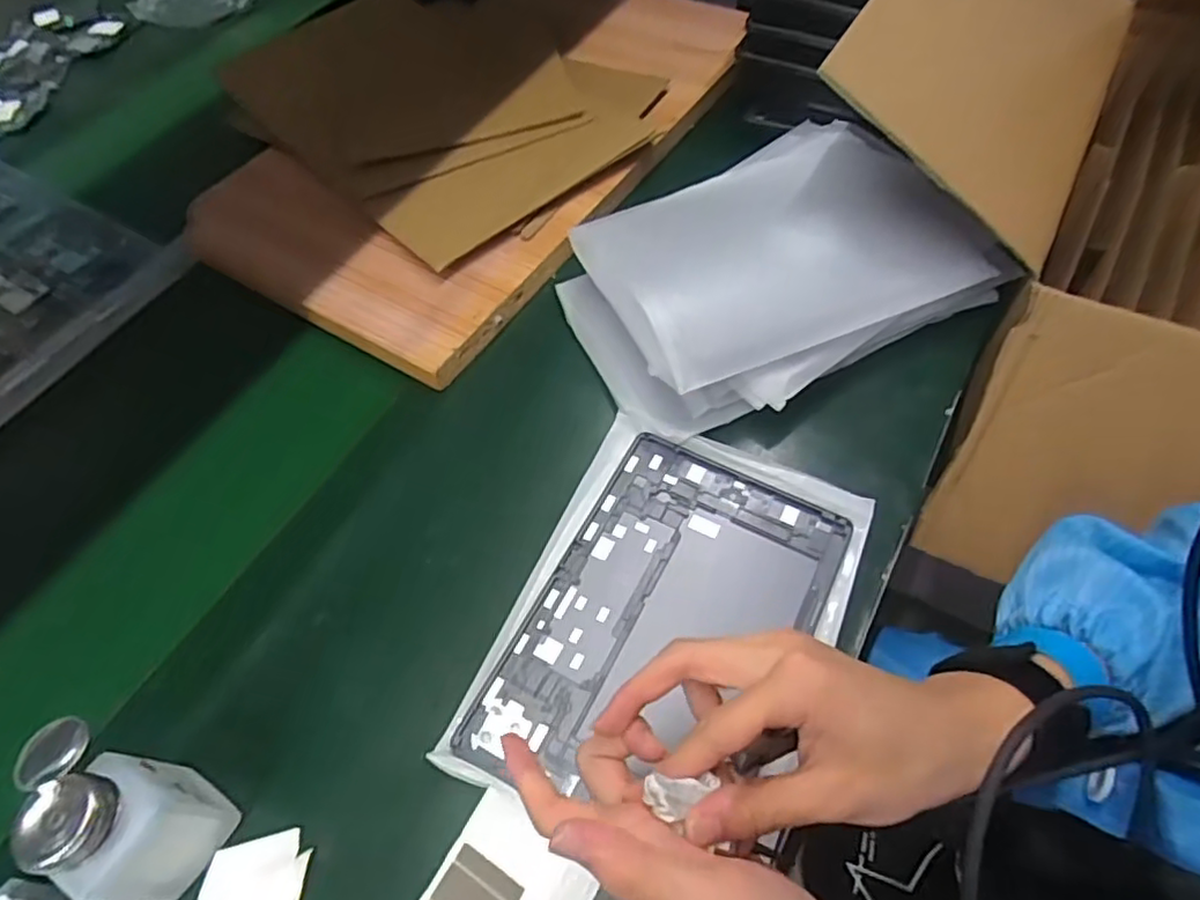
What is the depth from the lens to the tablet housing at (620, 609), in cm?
44.6
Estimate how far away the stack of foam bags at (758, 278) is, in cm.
56.5
